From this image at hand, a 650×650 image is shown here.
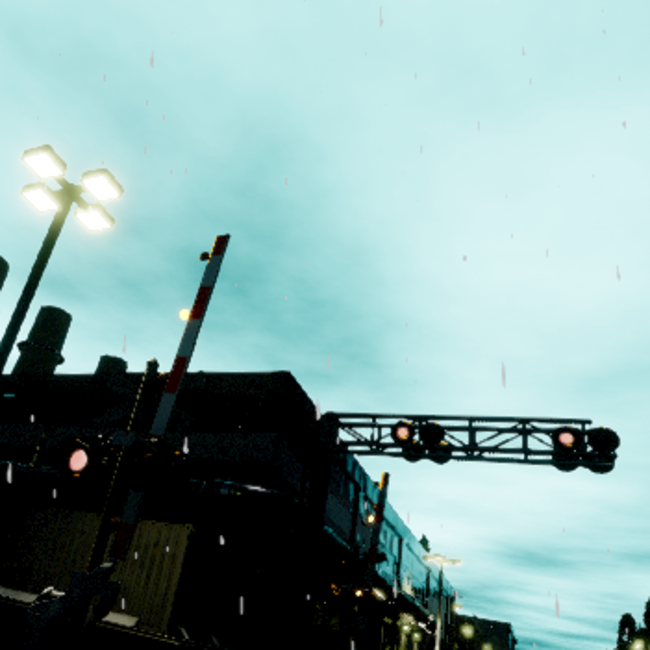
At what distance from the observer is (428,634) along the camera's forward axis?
4552cm

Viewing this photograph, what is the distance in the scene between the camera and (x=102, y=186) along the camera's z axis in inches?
482

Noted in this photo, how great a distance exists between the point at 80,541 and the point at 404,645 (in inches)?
1218

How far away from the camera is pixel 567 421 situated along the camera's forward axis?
55.8ft

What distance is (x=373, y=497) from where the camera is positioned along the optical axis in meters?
32.4

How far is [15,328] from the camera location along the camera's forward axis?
35.4 feet

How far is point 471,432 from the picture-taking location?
1755 centimetres

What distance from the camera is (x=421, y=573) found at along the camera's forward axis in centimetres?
4597

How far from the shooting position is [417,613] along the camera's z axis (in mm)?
36838

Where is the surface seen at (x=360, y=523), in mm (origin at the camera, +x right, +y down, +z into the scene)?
(1504, 10111, 30084)

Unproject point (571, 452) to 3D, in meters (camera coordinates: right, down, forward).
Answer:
(6.16, 3.41, 16.52)

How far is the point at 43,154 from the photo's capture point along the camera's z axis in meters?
11.6

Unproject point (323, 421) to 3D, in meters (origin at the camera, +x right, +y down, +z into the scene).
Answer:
(-0.23, 3.20, 19.28)
